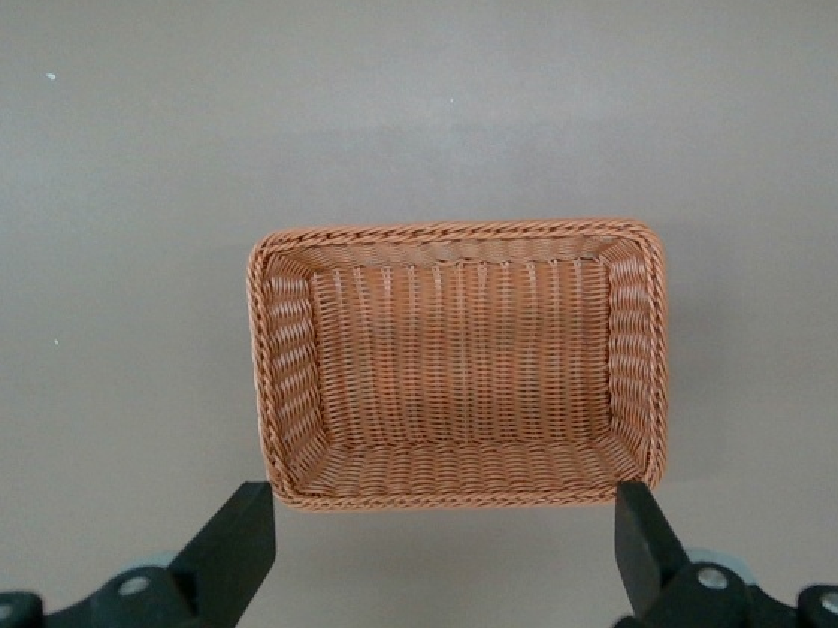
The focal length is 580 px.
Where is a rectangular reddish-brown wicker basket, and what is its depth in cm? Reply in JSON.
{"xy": [445, 365], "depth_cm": 54.1}
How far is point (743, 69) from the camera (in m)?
0.517
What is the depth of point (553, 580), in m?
0.564
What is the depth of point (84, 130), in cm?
52.6
